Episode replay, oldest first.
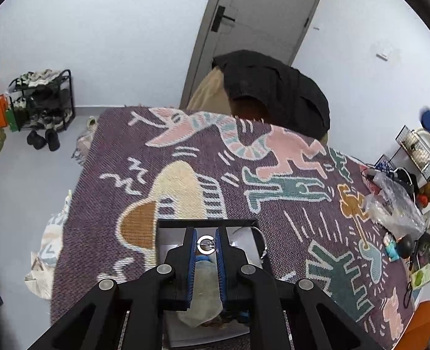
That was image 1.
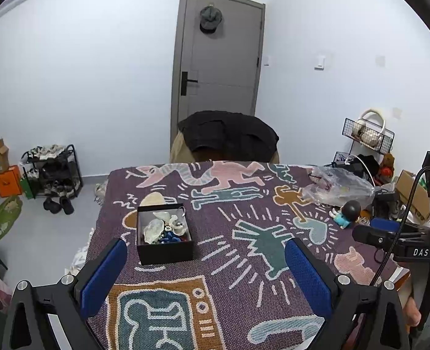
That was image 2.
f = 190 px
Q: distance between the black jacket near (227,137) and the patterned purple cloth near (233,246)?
58.5 cm.
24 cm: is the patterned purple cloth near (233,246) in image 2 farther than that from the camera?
Yep.
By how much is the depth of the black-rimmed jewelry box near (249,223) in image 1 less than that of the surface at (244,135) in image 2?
68.3 cm.
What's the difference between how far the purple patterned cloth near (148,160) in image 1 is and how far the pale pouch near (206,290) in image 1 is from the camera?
14.7 cm.
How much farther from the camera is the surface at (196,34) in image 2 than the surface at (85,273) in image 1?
125.0 cm.
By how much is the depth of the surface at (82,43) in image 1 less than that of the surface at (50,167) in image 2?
39.2 cm.
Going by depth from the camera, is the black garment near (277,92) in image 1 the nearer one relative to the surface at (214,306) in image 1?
Nope.
